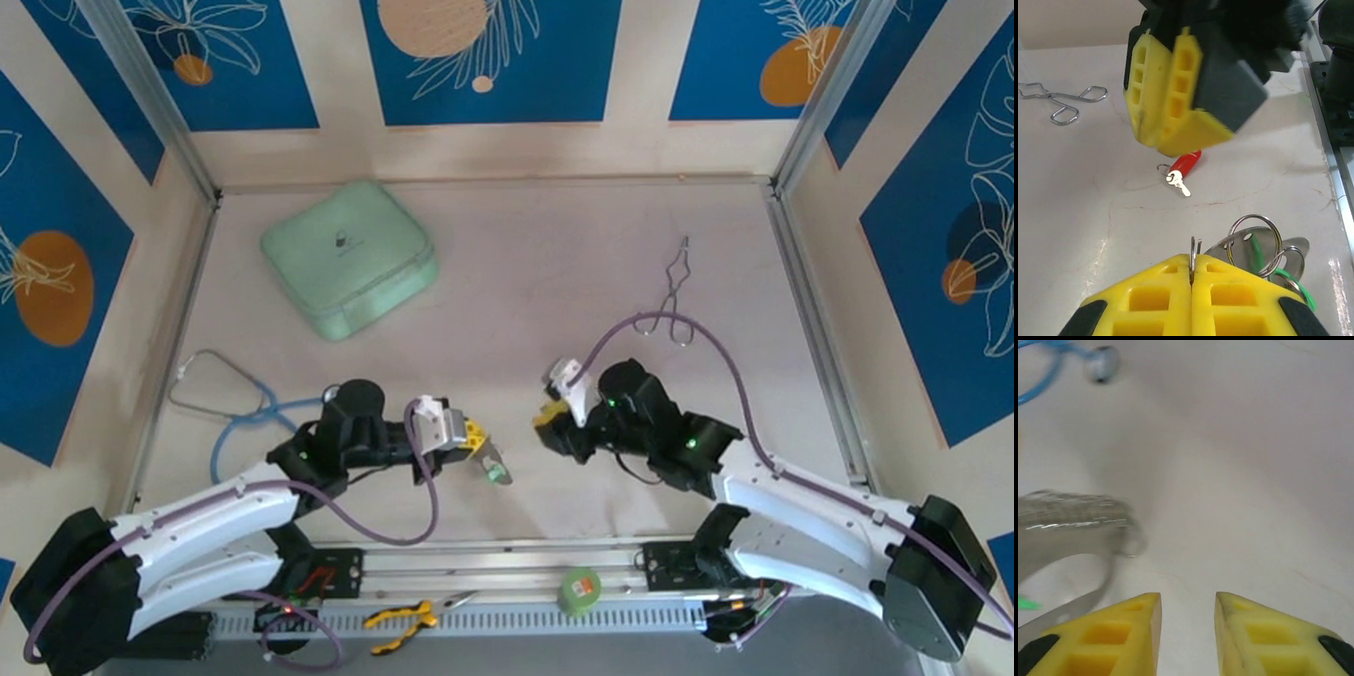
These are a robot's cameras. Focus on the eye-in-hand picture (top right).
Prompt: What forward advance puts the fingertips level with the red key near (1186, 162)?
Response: 21.7 cm

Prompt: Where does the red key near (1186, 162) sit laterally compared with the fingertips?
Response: left by 0.6 cm

